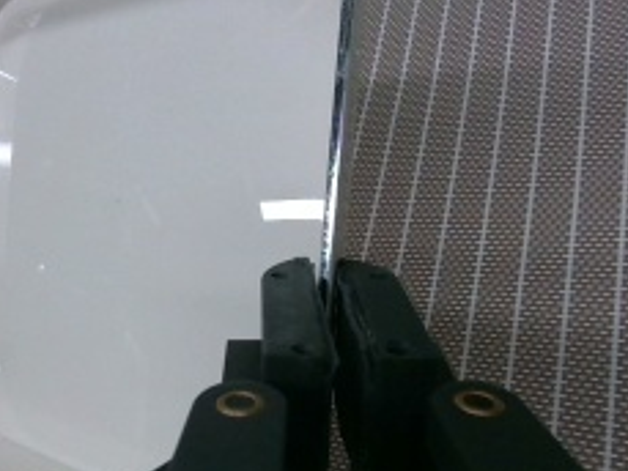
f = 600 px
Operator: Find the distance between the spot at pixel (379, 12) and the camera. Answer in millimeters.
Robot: 258 millimeters
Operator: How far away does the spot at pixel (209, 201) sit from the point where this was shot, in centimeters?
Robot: 14.9 centimeters
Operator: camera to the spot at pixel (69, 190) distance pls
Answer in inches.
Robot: 6.9 inches
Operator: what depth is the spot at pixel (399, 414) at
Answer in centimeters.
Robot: 7.4 centimeters
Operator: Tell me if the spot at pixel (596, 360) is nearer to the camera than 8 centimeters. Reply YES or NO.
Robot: NO
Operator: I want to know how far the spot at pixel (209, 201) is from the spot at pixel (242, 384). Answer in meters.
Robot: 0.085 meters
